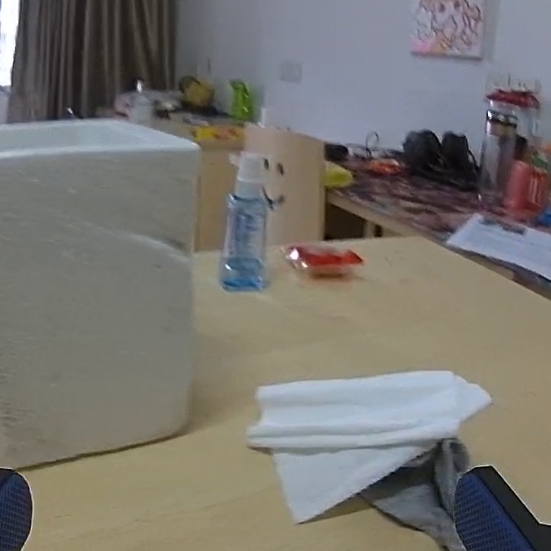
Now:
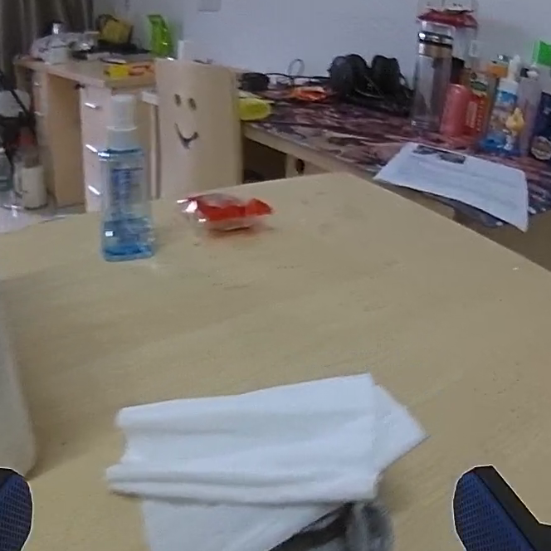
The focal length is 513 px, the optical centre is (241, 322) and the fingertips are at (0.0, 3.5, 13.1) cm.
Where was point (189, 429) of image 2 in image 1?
[316, 400]
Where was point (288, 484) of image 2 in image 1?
[395, 430]
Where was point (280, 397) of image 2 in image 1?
[382, 380]
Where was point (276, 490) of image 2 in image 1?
[386, 435]
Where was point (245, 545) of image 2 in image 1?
[360, 476]
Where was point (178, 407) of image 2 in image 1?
[304, 386]
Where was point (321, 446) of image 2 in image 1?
[418, 406]
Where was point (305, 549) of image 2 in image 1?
[403, 488]
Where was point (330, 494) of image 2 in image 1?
[427, 434]
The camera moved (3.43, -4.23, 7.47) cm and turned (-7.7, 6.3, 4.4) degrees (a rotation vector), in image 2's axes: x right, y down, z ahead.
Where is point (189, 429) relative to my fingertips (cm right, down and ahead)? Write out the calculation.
Match in image 1: (316, 400)
Lens distortion: small
Corrected for the turn = (316, 400) rotated by (7.7, -6.3, -4.4) degrees = (262, 326)
Shift in y = 326 - 429 = -103 px
Pixels from centre = 326 - 322 = 4 px
Depth = (focal length * move down - pixels from centre * move ahead) / shift = (513 * (-4.23) - 4 * 7.47) / (-103) = (-2169.99 - 29.88) / (-103) = -2199.87 / (-103) = 21.4 cm
Right of the camera = (x - centre x) * depth / focal length = (189 - 241) * 21.4 / 513 = -2.2 cm
Down from the camera = (y - centre y) * depth / focal length = (429 - 322) * 21.4 / 513 = 4.5 cm
Offset = (right, down, depth) - fingertips = (-2.2, 4.5, 21.4) - (0.0, 3.5, 13.1) = (-2.2, 1.0, 8.3) cm
Between the fingers? no
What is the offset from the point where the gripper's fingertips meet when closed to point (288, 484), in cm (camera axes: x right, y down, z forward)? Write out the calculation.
Match in image 1: (395, 430)
Lens distortion: small
Corrected for the turn = (395, 430) rotated by (7.7, -6.3, -4.4) degrees = (338, 348)
Shift in y = 348 - 484 = -136 px
Pixels from centre = 348 - 322 = 26 px
Depth = (focal length * move down - pixels from centre * move ahead) / shift = (513 * (-4.23) - 26 * 7.47) / (-136) = (-2169.99 - 194.22) / (-136) = -2364.21 / (-136) = 17.4 cm
Right of the camera ≈ 1.7 cm
Down from the camera ≈ 5.7 cm
Offset = (right, down, depth) - fingertips = (1.7, 5.7, 17.4) - (0.0, 3.5, 13.1) = (1.7, 2.2, 4.3) cm
Between the fingers? no
